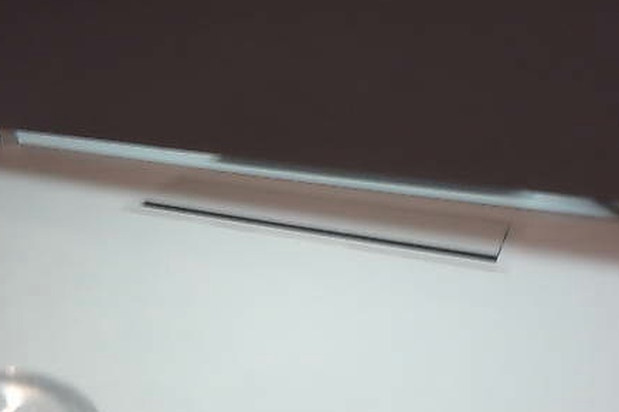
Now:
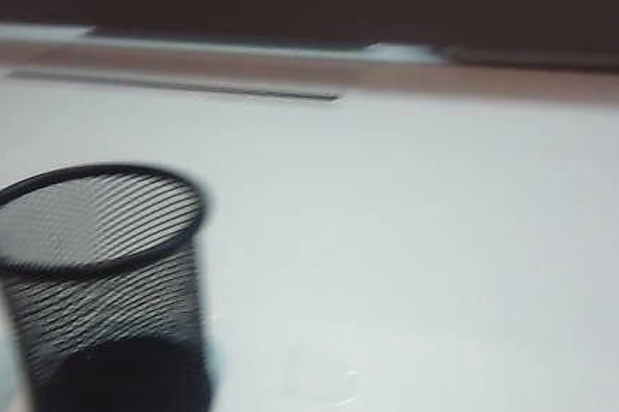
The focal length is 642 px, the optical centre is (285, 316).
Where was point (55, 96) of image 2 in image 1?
[190, 234]
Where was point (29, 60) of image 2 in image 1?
[162, 186]
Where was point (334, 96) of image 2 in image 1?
[495, 256]
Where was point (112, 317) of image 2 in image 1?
out of view
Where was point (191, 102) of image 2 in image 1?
[334, 251]
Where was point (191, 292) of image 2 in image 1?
out of view
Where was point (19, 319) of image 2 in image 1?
out of view
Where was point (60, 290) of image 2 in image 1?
out of view
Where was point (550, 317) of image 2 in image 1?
out of view
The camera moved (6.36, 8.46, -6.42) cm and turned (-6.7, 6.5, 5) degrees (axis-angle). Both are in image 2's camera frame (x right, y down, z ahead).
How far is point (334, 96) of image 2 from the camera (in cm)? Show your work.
In image 1: (495, 256)
Lens distortion: small
Without the rotation = (495, 256) rotated by (6.7, -6.5, -5) degrees = (411, 167)
Parallax in x = 411 - 334 = 77 px
Pixels from centre = 411 - 285 = 126 px
Depth = (focal length · move right - pixels from centre · move ahead) / parallax = (642 · 6.36 - 126 · (-6.42)) / 77 = (4083.12 - (-808.92)) / 77 = 4892.04 / 77 = 63.5 cm
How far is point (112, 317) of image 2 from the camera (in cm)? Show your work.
In image 1: out of view, so can't triangulate
Depth by eye ≈ 23.9 cm
